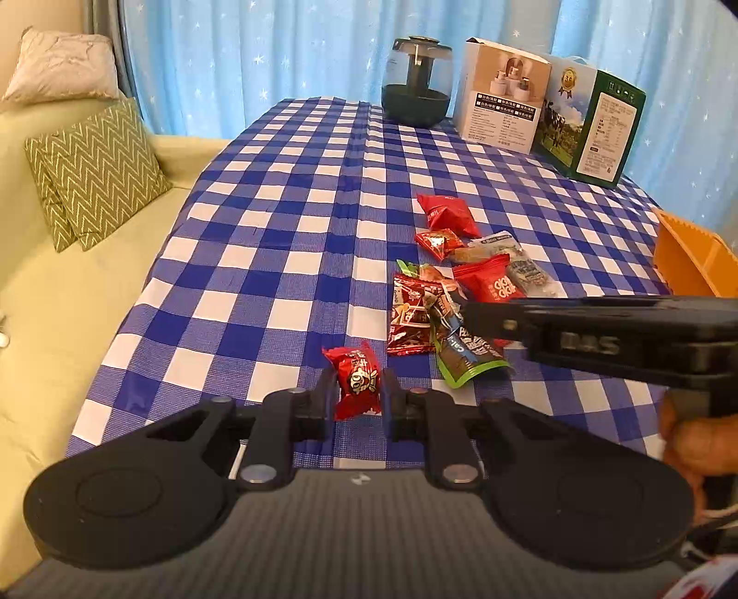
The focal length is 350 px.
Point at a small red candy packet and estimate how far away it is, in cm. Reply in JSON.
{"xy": [357, 367], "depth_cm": 15.0}
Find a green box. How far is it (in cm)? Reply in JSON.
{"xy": [593, 111], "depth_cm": 39.8}
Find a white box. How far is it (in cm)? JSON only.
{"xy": [496, 111], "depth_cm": 50.1}
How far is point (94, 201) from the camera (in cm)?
75.1
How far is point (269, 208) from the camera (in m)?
0.328
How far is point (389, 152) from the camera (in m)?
0.453
